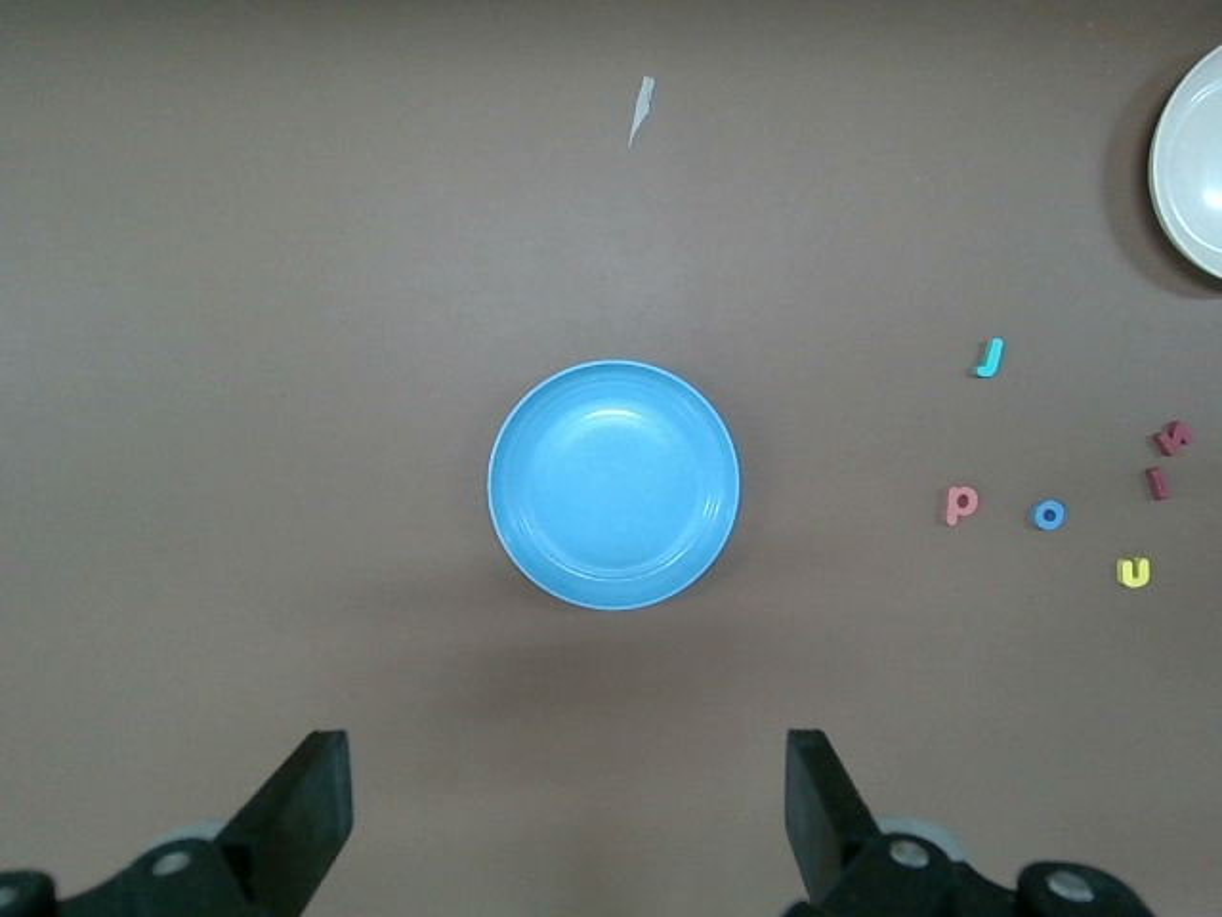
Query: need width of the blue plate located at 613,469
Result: 195 millimetres
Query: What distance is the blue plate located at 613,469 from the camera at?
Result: 597 millimetres
